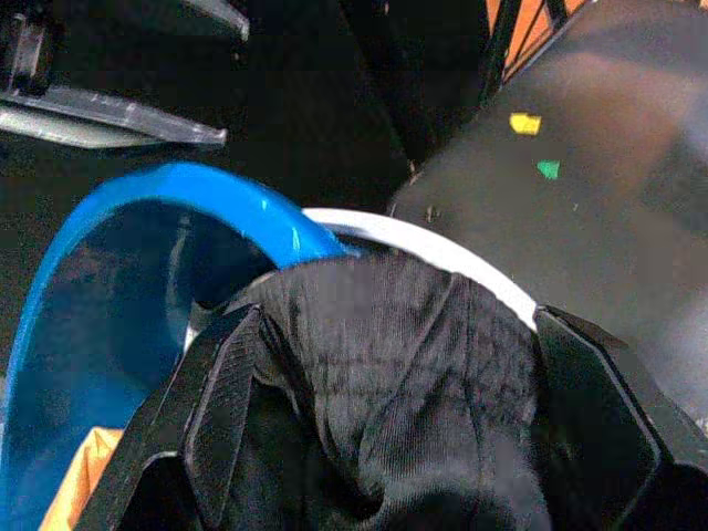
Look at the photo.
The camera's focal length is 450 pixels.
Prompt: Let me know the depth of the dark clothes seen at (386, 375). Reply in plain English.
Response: The distance between the lens and the dark clothes seen at (386, 375) is 91 millimetres.

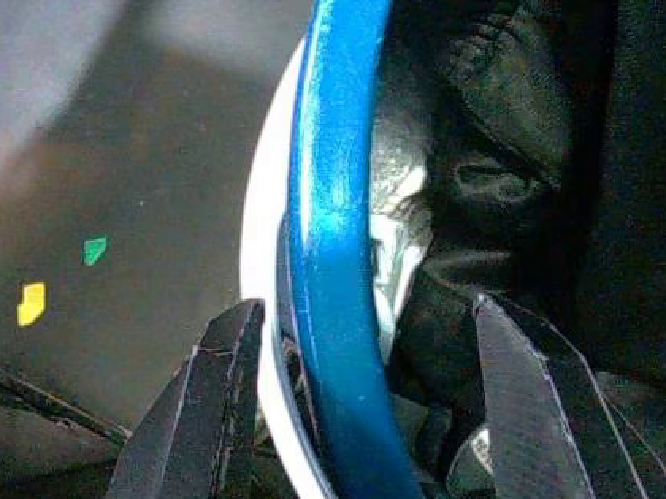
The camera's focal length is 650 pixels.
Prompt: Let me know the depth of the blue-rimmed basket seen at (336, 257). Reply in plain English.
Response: The distance between the lens and the blue-rimmed basket seen at (336, 257) is 115 millimetres.

